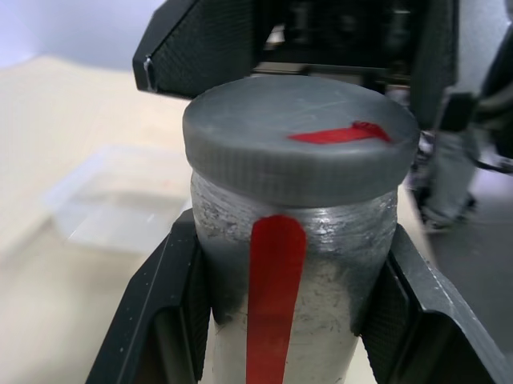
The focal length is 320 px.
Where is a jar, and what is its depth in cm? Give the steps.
Position in the image: (292, 305)
Opposite edges: (196, 230), (394, 230)
Span in the image = 394 − 196 = 198 px
Actual span ≈ 4.1 cm
Distance = focal length × actual span / span in the image = 320 × 4.1 / 198 = 6.6 cm
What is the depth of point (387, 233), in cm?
6.4
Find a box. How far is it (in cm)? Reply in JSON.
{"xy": [119, 199], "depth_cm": 29.4}
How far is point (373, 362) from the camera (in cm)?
7.2
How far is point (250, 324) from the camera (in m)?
0.069
